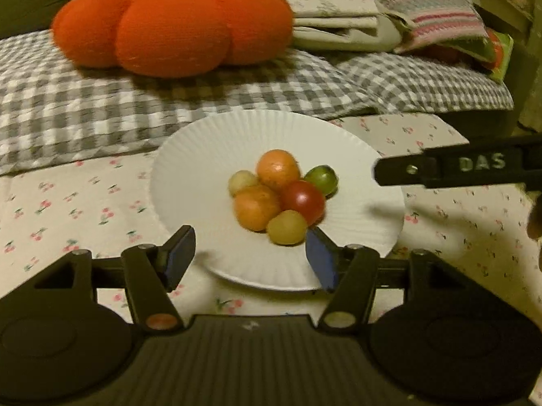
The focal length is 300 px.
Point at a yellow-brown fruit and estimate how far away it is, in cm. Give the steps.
Location: (287, 227)
Endpoints: (269, 238), (305, 220)
Size in the image = √((305 − 269)² + (238 − 220)²) = 40 px
Physical size ≈ 2.9 cm
Distance from the camera = focal length × physical size / size in the image = 300 × 2.9 / 40 = 21.8 cm
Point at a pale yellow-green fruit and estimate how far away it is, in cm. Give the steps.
Location: (242, 181)
Endpoints: (228, 188), (255, 174)
Size in the image = √((255 − 228)² + (188 − 174)²) = 30 px
Physical size ≈ 2.5 cm
Distance from the camera = focal length × physical size / size in the image = 300 × 2.5 / 30 = 25.0 cm
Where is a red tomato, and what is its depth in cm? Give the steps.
Location: (302, 199)
Endpoints: (284, 189), (324, 213)
Size in the image = √((324 − 284)² + (213 − 189)²) = 47 px
Physical size ≈ 3.8 cm
Distance from the camera = focal length × physical size / size in the image = 300 × 3.8 / 47 = 24.3 cm
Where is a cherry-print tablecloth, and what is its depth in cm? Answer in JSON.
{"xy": [50, 213], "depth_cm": 23.0}
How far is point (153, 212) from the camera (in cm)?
19.6
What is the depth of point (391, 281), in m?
0.09
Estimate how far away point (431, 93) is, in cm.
46.8
